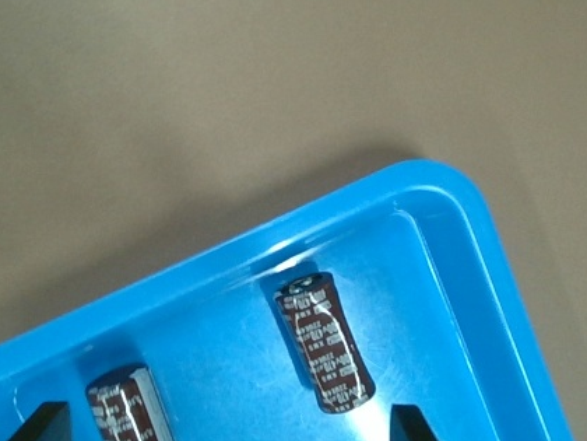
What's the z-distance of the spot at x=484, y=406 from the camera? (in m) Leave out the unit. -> 0.297
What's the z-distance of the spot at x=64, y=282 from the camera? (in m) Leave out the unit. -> 0.248
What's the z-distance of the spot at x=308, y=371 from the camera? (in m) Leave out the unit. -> 0.252
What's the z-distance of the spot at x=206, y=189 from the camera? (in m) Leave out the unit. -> 0.259
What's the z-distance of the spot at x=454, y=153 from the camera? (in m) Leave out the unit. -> 0.285
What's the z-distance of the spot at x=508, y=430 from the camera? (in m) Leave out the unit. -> 0.294
